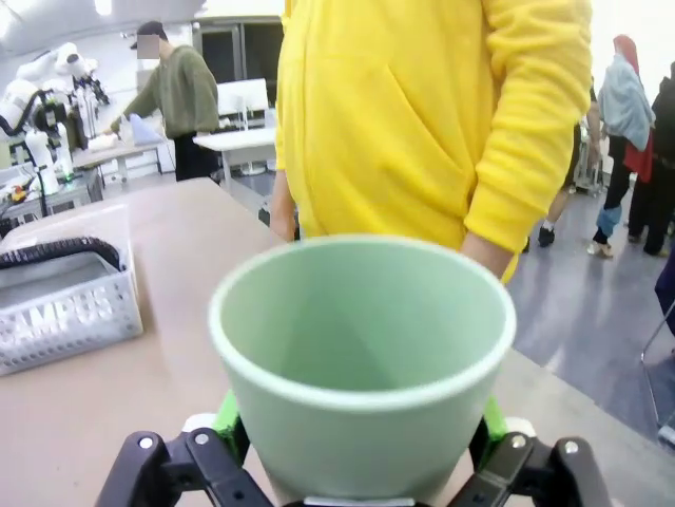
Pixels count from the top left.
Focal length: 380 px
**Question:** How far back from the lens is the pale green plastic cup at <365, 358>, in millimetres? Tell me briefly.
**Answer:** The pale green plastic cup at <365, 358> sits about 133 mm away.

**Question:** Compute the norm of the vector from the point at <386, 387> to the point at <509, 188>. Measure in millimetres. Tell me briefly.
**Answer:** Around 285 mm.

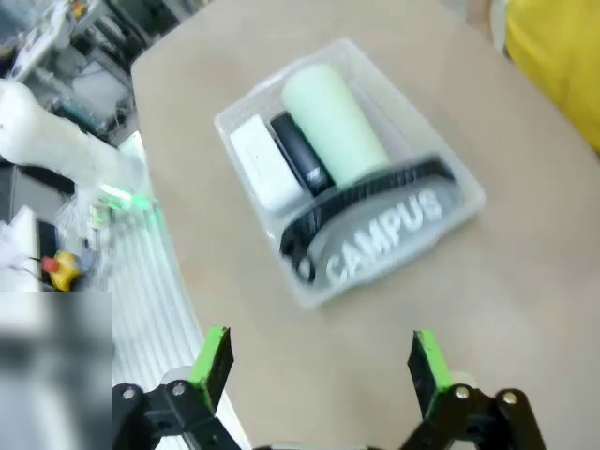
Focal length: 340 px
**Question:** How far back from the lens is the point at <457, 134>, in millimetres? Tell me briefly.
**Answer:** The point at <457, 134> sits about 366 mm away.

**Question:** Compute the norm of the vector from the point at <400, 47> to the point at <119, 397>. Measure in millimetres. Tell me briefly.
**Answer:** Around 517 mm.

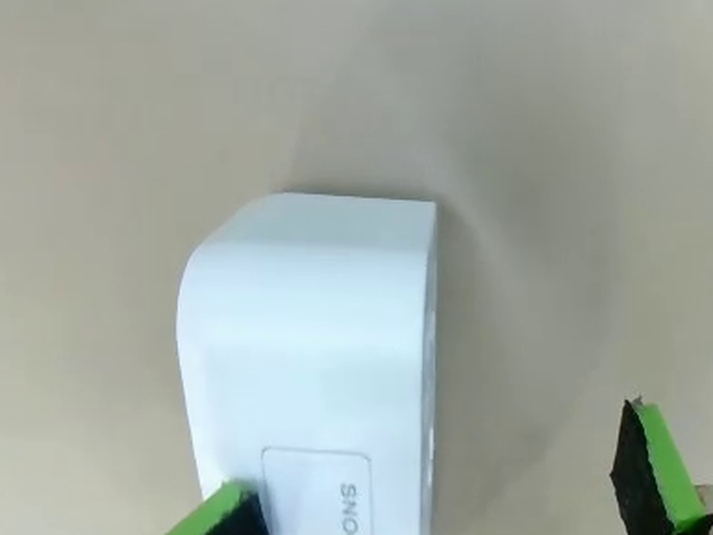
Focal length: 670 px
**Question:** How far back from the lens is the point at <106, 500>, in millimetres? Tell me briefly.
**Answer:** The point at <106, 500> sits about 239 mm away.

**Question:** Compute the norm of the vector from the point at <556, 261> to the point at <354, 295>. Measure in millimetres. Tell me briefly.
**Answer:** Around 86 mm.

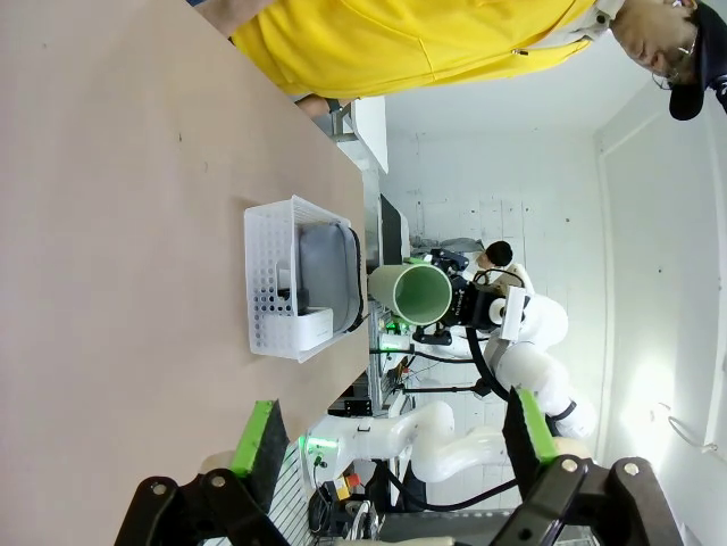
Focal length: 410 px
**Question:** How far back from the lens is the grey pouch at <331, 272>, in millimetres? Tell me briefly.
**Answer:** The grey pouch at <331, 272> sits about 707 mm away.

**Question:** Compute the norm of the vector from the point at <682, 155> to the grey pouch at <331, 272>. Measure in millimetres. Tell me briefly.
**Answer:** Around 2763 mm.

